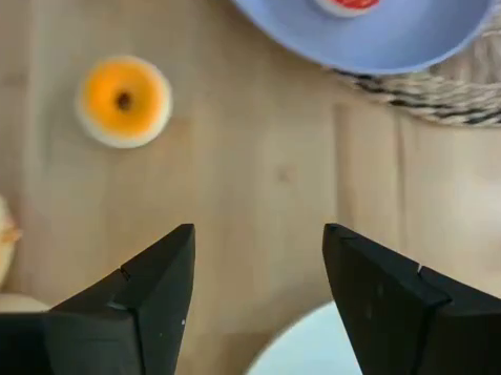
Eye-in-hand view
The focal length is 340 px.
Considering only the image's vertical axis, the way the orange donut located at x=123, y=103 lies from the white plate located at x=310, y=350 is up.
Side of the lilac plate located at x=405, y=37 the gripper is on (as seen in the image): left
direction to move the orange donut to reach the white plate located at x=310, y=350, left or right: right
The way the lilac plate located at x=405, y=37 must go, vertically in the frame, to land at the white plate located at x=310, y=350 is down.
